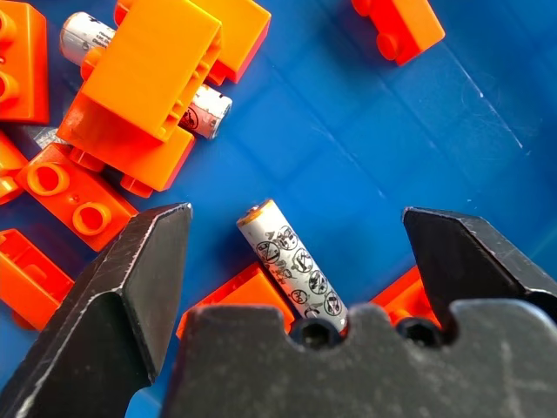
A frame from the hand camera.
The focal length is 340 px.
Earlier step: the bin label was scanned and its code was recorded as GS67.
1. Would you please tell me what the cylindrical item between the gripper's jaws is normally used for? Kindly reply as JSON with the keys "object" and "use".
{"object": "battery", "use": "supplying electrical power to small devices"}
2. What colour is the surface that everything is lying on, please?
Blue
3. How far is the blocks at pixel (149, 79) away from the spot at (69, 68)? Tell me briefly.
Estimated: 43 millimeters.
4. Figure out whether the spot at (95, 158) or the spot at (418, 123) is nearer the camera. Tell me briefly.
The spot at (95, 158) is nearer.
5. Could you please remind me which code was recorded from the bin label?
GS67
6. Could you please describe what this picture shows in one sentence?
A dark gripper is open around a small battery lying among orange toy building blocks on a shiny blue surface, with more blocks and another battery nearby.
